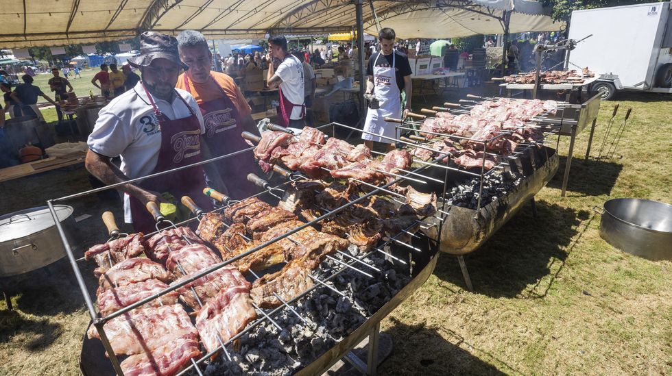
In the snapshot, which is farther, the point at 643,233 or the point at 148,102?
the point at 643,233

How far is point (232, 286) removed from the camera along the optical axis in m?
2.02

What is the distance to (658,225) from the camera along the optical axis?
510 centimetres

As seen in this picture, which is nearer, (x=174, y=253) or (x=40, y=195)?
(x=174, y=253)

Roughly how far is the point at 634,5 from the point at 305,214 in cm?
1843

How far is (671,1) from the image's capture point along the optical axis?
46.1ft

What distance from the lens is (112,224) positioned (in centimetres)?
227

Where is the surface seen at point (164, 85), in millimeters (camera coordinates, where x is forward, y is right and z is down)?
(3176, -1599, -951)

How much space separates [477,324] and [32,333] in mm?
5178

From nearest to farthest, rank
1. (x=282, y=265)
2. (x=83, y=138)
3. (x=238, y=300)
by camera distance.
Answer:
(x=238, y=300) < (x=282, y=265) < (x=83, y=138)

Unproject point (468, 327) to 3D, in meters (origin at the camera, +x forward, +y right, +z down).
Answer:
(3.76, 1.46, 1.54)

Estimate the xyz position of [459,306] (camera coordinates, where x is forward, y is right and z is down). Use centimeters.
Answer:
(407, 148, 142)

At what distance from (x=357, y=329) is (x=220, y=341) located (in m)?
0.76

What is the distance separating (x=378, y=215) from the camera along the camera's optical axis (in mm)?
2711

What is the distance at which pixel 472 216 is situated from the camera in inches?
146

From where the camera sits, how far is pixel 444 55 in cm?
2506

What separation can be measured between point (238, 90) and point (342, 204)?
2.77 meters

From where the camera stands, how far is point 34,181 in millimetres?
8922

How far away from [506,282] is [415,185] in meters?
1.70

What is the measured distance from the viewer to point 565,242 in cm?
522

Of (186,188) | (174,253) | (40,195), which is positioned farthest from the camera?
(40,195)

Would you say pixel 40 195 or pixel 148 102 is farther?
pixel 40 195

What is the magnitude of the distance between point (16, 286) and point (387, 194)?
18.0 feet
